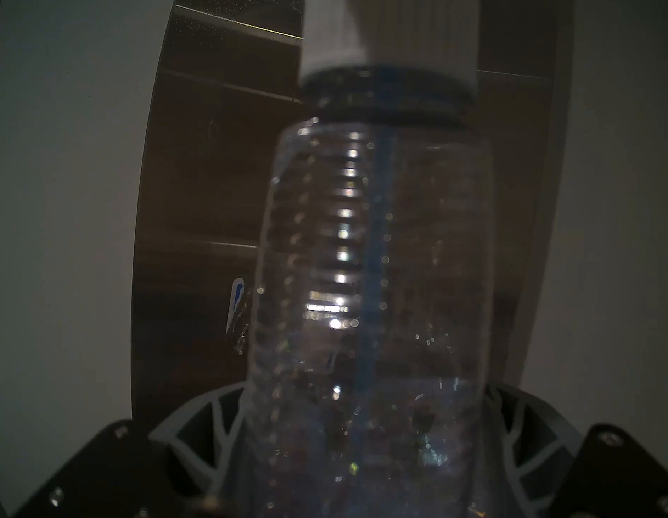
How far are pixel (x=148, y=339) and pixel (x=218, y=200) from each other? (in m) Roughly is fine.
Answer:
0.12 meters
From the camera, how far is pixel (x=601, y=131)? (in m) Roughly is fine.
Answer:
0.30 meters
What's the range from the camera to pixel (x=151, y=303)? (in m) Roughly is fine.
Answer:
0.26 meters
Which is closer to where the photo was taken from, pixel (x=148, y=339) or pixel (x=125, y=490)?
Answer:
pixel (x=125, y=490)
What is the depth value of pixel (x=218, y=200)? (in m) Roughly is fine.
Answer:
0.25 meters
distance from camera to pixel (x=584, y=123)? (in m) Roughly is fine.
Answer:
0.30 meters
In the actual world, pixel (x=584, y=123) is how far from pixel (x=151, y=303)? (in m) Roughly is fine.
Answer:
0.42 meters
